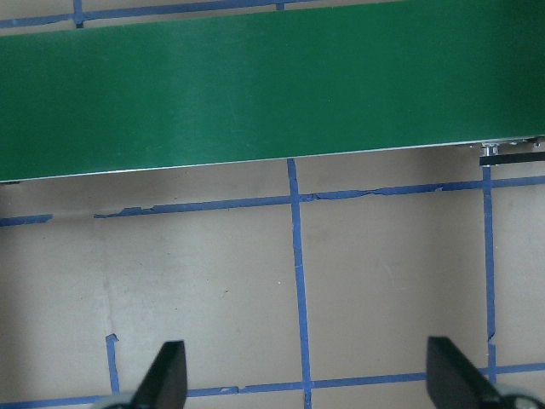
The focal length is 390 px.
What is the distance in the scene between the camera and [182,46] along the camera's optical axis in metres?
0.41

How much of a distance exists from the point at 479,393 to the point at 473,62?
0.39 meters

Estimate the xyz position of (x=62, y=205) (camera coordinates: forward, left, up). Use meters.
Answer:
(0.496, 0.269, -0.002)

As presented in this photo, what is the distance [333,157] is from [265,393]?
0.32m

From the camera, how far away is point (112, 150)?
1.352 ft

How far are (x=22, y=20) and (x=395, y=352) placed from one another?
62.6cm

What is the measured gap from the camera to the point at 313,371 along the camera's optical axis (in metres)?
0.52

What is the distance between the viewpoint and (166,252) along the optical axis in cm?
50.2

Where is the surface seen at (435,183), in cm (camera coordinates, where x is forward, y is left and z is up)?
(49.5, -20.0, 2.5)

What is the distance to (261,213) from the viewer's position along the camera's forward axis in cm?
49.8

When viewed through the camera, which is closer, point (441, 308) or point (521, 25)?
point (521, 25)

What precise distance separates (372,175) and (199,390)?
35.8 centimetres

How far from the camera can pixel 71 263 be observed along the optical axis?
1.649ft

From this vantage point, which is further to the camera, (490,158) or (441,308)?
(441,308)

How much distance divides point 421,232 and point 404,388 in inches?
8.21

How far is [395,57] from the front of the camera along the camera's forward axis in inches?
16.09

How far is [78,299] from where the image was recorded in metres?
0.51

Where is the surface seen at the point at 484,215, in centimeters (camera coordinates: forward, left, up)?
(49.9, -26.4, -1.4)

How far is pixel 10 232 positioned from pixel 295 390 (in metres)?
0.42

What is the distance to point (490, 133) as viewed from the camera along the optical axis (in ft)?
1.35

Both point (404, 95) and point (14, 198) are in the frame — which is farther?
point (14, 198)
